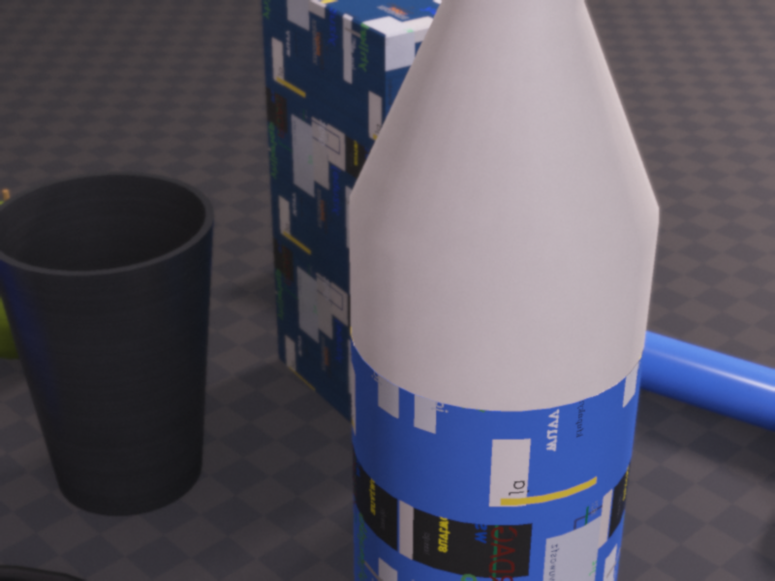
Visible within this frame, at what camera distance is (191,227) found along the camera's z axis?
49.7 centimetres

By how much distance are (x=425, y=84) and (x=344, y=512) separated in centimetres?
25.1

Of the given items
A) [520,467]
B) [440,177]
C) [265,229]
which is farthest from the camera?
[265,229]

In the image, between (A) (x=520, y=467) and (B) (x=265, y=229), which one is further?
(B) (x=265, y=229)

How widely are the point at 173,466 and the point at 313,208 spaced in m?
0.117

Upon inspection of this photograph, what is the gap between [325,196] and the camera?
515 mm

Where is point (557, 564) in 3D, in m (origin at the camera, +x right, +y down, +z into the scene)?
(0.044, 0.070, 0.335)

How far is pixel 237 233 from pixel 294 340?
14.4cm

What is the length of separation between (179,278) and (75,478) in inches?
3.88

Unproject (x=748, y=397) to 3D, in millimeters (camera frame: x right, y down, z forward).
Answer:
(150, 44, 541)

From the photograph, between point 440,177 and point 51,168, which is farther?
point 51,168

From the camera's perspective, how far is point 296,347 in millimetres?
579

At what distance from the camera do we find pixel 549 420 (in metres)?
0.310

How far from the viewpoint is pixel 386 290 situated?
1.003 ft

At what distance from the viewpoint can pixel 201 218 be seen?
48.7 centimetres

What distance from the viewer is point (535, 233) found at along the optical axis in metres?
0.288

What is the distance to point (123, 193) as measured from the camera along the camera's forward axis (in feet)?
1.664

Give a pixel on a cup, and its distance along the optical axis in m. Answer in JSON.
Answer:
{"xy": [112, 331], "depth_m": 0.451}
